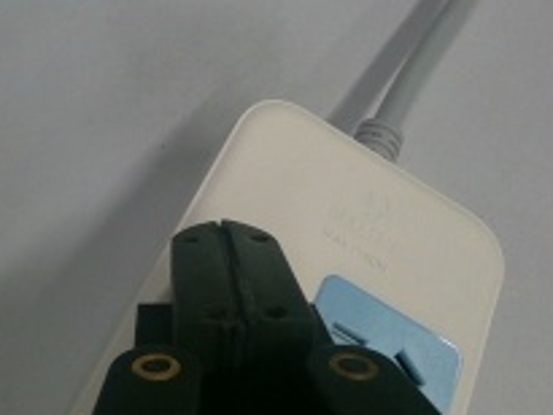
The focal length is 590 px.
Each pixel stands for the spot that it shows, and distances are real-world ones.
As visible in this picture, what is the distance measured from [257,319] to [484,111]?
0.15 metres

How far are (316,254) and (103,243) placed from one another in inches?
2.01

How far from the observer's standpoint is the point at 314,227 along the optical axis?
4.95 inches

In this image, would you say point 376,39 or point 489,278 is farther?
point 376,39

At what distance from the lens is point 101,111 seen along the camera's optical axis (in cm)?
14.8

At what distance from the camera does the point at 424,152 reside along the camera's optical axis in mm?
188

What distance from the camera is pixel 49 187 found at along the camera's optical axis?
136mm

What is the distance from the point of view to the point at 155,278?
0.09 metres

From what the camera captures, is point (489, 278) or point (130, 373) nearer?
point (130, 373)

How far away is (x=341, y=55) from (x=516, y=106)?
64 millimetres

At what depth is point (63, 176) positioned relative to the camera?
0.14 m

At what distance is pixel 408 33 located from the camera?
0.663ft

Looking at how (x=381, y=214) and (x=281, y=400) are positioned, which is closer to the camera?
(x=281, y=400)

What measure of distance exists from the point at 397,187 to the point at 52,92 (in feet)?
0.29

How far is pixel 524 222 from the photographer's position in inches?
7.64

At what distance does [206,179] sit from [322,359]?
5.6 centimetres

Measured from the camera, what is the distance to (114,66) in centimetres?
15.4

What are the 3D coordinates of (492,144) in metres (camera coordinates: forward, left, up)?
(0.200, -0.066, 0.019)

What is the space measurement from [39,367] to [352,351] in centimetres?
7.7

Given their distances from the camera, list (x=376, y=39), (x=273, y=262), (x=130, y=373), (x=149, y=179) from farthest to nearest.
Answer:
1. (x=376, y=39)
2. (x=149, y=179)
3. (x=273, y=262)
4. (x=130, y=373)

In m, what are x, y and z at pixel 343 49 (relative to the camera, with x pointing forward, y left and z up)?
(0.189, -0.019, 0.048)

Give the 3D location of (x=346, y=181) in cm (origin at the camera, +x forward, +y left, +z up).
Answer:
(13.3, -1.4, 0.5)

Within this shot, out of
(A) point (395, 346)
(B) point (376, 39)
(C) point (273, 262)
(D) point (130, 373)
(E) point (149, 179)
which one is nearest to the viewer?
(D) point (130, 373)
